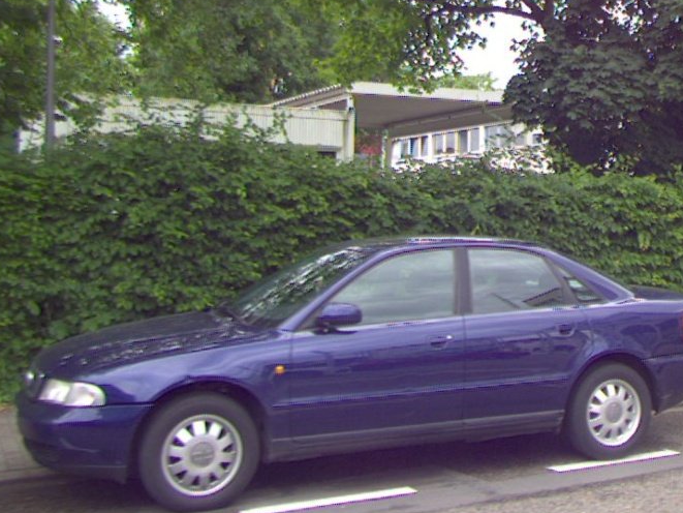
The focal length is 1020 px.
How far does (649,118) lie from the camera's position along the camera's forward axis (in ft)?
42.4

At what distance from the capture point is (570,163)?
11.8 meters

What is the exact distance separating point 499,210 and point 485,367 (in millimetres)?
4684

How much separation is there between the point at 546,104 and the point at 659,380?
6.40 meters

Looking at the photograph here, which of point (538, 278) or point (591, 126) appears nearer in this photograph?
point (538, 278)

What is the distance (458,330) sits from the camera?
6108 mm

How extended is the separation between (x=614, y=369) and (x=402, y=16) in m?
12.0

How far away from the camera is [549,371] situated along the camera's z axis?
6342 mm

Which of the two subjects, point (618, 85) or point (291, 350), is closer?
point (291, 350)

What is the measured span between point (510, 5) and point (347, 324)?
10.6 metres

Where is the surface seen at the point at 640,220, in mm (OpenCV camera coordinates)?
(3452, -380, 11386)

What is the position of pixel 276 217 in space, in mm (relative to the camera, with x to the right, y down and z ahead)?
(-557, -349, 9576)

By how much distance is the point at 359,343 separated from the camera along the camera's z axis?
5.90 metres

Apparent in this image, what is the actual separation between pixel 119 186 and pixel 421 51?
10.2m

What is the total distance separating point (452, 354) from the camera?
20.2 feet

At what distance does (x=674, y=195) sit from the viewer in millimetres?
11190

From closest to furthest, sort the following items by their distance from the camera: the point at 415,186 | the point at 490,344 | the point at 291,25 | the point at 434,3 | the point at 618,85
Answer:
the point at 490,344 → the point at 415,186 → the point at 618,85 → the point at 434,3 → the point at 291,25

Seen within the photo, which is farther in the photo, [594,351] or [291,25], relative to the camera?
[291,25]

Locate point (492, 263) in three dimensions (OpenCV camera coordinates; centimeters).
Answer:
(112, 5, 744)

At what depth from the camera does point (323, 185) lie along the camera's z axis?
31.8 ft

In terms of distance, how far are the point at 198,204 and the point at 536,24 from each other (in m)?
6.29

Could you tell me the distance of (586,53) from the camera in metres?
12.1

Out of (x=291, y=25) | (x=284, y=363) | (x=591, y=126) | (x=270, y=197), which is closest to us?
(x=284, y=363)
